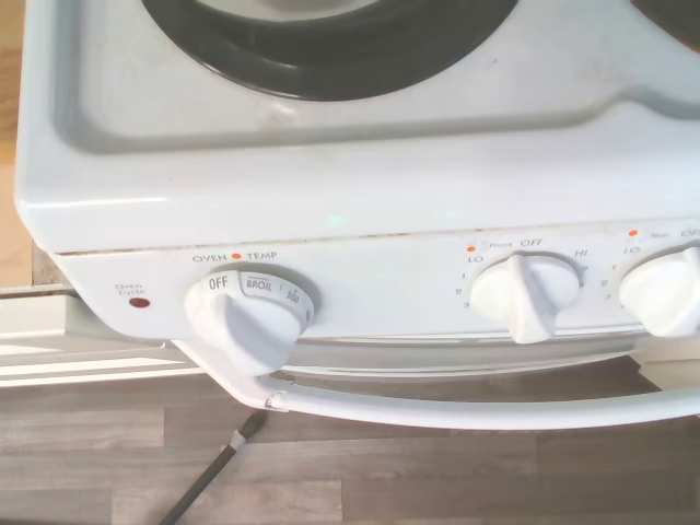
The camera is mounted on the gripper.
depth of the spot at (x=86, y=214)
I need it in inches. Its depth is about 10.7 inches.
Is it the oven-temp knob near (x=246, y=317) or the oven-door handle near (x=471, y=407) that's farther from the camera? I'd go with the oven-door handle.
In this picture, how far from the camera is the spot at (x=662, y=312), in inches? It's roughly 12.2 inches from the lens.
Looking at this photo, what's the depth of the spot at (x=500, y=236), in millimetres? Its depth is about 288 millimetres.
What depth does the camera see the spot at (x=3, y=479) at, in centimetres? Roughly 118.0 centimetres from the viewpoint.
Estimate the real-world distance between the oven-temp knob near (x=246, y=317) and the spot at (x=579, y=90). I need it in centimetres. Roughly 17.5 centimetres in a straight line.
